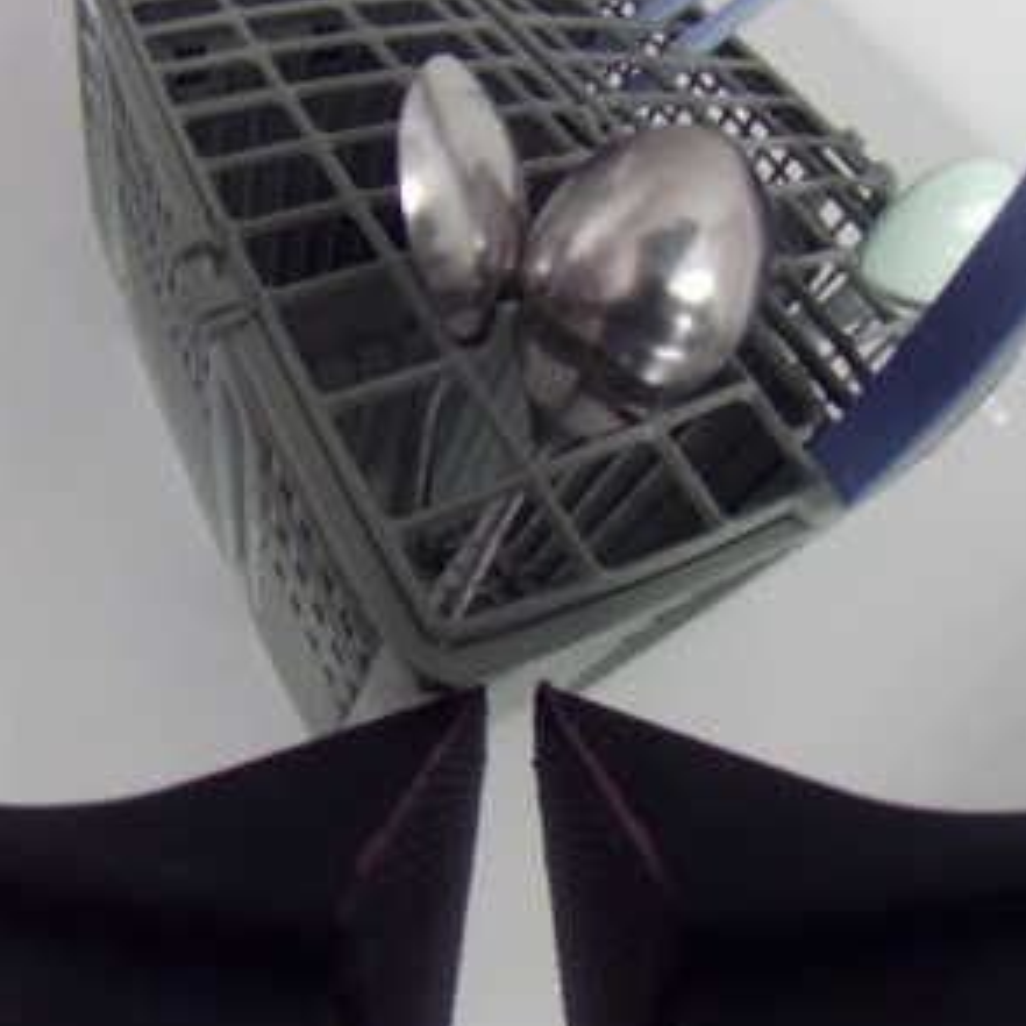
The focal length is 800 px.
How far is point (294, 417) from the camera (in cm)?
8.5
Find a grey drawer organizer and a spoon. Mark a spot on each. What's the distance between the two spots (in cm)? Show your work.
Grey drawer organizer: pixel (266, 12), depth: about 11.4 cm
Spoon: pixel (647, 239), depth: about 8.1 cm
Difference in the image plane: about 8.0 cm
Depth difference = 11.4 - 8.1 = 3.3 cm
Distance = sqrt(difference in the image plane^2 + depth difference^2) = sqrt(8.0^2 + 3.3^2) = 8.7 cm
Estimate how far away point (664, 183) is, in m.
0.08
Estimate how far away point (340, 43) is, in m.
0.11
